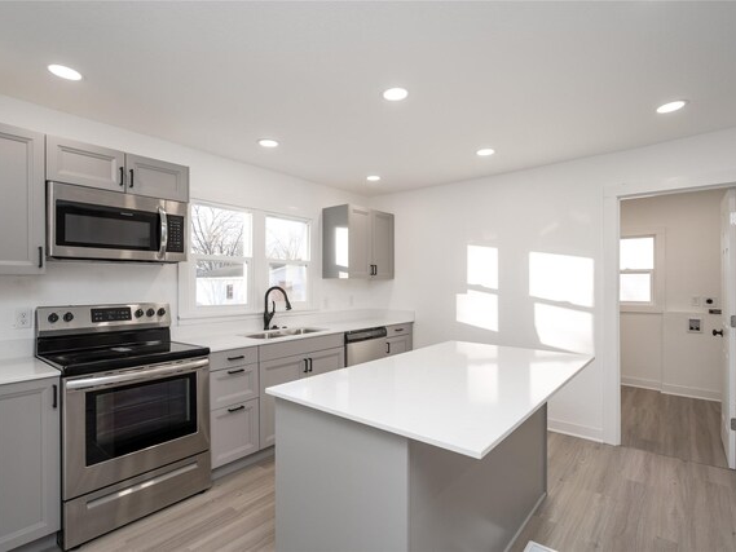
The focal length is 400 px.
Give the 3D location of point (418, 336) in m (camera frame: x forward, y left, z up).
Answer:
(4.61, -0.59, -0.71)

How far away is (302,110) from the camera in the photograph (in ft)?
8.30

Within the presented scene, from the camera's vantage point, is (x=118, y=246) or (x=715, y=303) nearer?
(x=118, y=246)

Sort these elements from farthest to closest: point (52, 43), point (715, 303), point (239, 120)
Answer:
1. point (715, 303)
2. point (239, 120)
3. point (52, 43)

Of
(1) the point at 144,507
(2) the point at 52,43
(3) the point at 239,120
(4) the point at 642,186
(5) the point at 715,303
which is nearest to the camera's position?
(2) the point at 52,43

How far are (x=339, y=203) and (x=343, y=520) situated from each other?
364 centimetres

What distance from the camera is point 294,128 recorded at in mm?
2818

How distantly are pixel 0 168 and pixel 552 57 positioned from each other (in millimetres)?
2830

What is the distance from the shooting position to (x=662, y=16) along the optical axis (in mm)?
1631

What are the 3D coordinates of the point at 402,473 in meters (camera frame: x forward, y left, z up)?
(1.33, -0.12, -0.66)

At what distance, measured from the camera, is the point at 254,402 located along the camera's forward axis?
9.63ft

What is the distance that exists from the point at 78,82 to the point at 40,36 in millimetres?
414

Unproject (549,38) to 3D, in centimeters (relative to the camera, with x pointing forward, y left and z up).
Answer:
(177, -81, 106)

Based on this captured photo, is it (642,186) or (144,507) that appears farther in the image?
(642,186)

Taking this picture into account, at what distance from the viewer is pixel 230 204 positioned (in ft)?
11.5

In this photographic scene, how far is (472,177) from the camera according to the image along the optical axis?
4135mm

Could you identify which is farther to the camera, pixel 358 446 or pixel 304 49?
pixel 304 49

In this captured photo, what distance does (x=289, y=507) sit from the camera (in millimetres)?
1695

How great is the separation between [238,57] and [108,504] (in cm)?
243

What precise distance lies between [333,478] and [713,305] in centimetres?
495

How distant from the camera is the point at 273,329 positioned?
3739 mm

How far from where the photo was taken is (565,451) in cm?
321

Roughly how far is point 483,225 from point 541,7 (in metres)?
2.63
